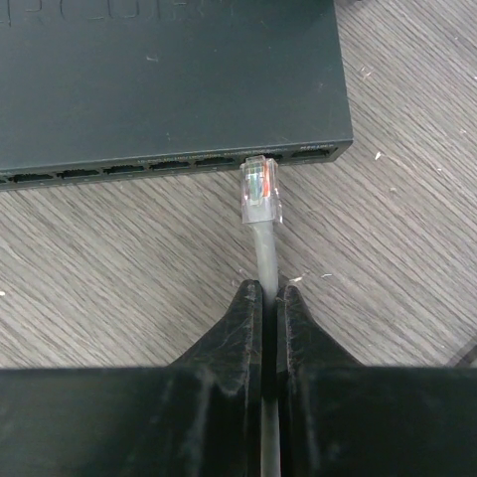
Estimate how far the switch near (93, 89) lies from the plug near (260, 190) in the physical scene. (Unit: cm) 5.8
